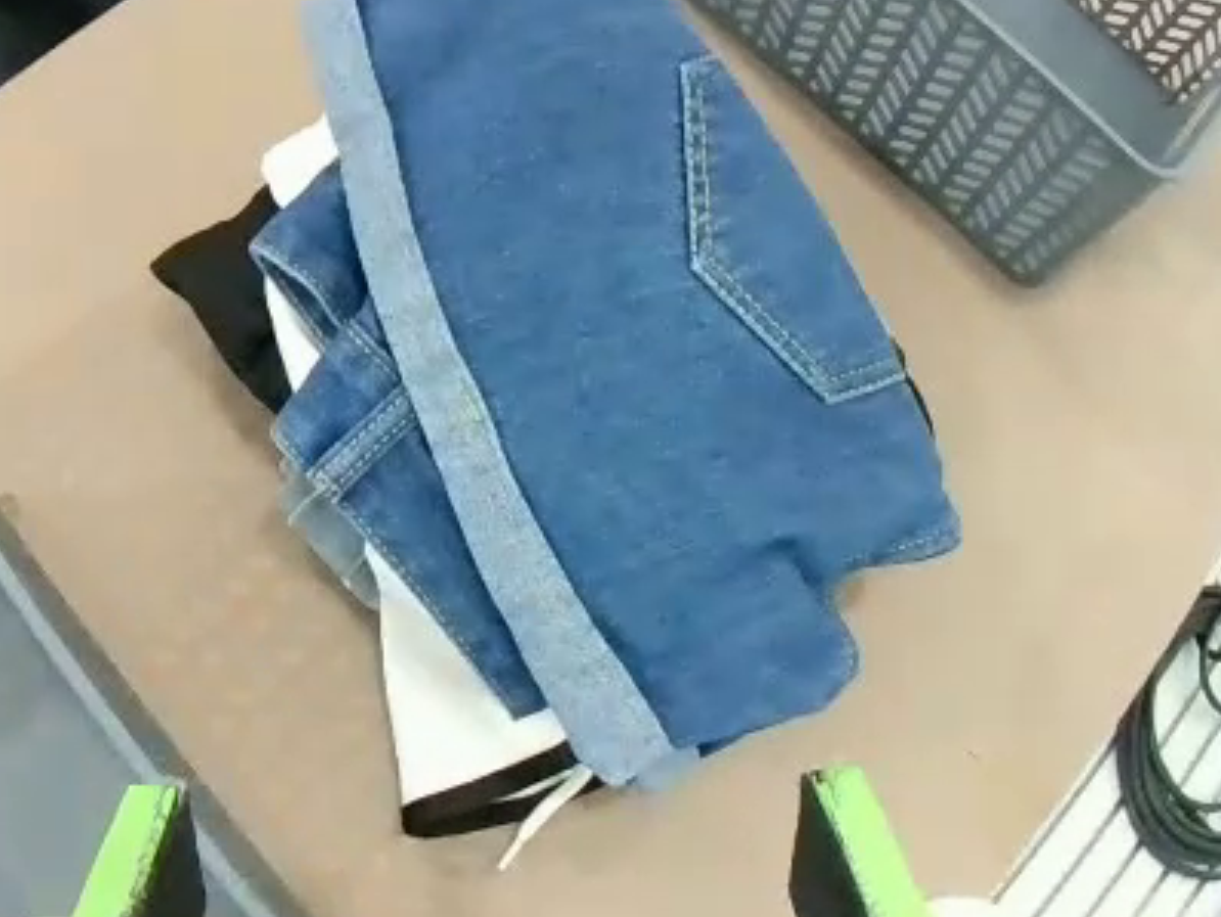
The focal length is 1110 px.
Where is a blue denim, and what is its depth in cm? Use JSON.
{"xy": [605, 403], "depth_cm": 34.3}
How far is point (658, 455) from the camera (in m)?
0.34
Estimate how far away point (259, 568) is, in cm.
44.1
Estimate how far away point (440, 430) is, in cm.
33.6
